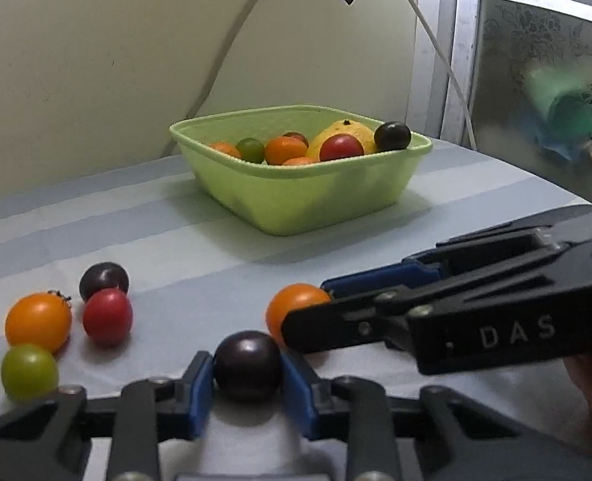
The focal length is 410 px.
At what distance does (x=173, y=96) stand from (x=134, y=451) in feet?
1.388

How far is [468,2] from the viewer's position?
1.783 feet

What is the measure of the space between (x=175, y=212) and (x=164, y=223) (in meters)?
0.018

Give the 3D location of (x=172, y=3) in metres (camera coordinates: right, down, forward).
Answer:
(-0.124, -0.256, 0.370)

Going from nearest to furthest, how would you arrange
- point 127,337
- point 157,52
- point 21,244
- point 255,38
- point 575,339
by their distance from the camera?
point 575,339, point 127,337, point 21,244, point 157,52, point 255,38

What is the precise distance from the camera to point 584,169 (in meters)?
0.504

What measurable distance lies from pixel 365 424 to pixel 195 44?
0.434 metres

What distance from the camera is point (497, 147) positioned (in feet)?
2.046

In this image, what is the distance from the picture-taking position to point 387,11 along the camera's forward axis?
1.809 ft

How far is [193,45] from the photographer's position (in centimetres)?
40.8

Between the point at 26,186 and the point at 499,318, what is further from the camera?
the point at 26,186

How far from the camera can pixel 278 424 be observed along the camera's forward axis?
0.477 ft

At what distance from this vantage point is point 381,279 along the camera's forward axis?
0.182 meters

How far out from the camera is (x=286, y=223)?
26.5cm

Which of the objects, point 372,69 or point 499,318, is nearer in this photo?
point 499,318

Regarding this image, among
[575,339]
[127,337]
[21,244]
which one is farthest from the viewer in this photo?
[21,244]

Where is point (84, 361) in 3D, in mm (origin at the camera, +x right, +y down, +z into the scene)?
(-95, 55, 162)

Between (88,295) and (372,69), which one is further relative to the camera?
(372,69)

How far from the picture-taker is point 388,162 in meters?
0.273

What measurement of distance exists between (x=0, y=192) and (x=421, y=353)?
1.363 ft

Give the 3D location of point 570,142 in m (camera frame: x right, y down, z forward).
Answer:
(0.423, -0.154, 0.512)

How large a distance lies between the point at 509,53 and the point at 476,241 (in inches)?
21.23

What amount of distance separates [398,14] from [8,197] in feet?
1.964
